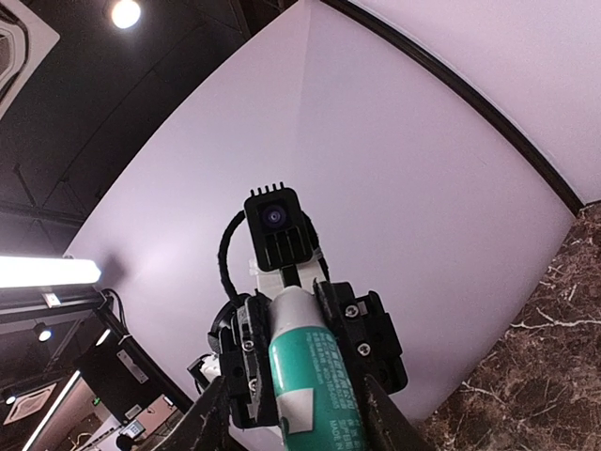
The spot at (135,68) is at a depth of 2367 millimeters.
Between the spot at (289,157) and the spot at (129,125), the object deeper in the scene is the spot at (129,125).
Straight-line distance, the green tube seen at (310,366) to the spot at (470,281): 673 millimeters.
Looking through the camera, the green tube seen at (310,366) is about 88 millimeters away.
The camera's distance to the spot at (449,384) comes out to 605 millimeters.
In terms of distance to the camera, between the spot at (274,148) and the spot at (57,287) the larger belongs to the spot at (274,148).
From where the picture was taken, the spot at (470,281) is about 631 millimeters away.
